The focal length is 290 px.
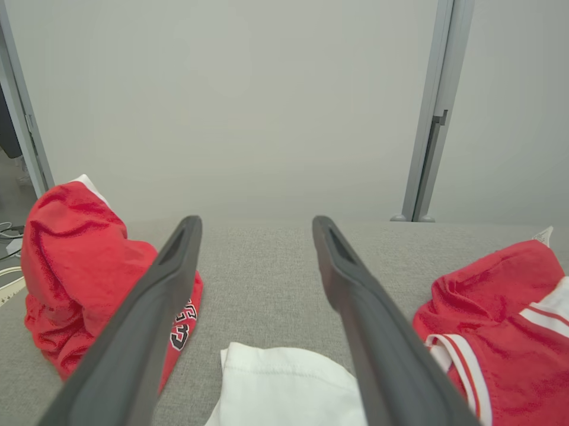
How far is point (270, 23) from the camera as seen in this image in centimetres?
58.9

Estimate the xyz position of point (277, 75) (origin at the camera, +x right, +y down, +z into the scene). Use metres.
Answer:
(-0.015, -0.303, 0.631)

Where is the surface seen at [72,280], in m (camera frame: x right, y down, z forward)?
(-0.155, 0.050, 0.202)

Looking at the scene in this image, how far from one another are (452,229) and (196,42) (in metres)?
0.61

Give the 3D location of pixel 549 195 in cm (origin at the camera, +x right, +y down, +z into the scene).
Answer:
(63.8, -4.2, 72.0)

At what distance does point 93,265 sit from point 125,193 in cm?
63.1

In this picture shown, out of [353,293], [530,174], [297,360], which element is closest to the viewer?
[353,293]

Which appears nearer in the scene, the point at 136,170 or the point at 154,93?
the point at 154,93

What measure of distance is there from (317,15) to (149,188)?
574mm

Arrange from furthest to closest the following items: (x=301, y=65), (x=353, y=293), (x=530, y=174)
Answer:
(x=530, y=174) → (x=301, y=65) → (x=353, y=293)

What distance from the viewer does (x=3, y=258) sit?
92.6 centimetres

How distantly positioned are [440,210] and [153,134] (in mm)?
739

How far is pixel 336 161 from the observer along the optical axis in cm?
70.8

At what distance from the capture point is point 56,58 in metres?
0.62

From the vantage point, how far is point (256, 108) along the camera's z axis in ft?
2.17

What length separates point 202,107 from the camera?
0.66 m

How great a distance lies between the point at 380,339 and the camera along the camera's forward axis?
63 mm

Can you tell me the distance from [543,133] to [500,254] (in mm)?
581

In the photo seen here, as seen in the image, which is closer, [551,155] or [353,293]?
[353,293]

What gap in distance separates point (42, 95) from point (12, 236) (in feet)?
2.31

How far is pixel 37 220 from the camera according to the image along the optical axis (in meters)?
0.21

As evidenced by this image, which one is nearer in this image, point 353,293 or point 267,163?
point 353,293

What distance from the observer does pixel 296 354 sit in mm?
203
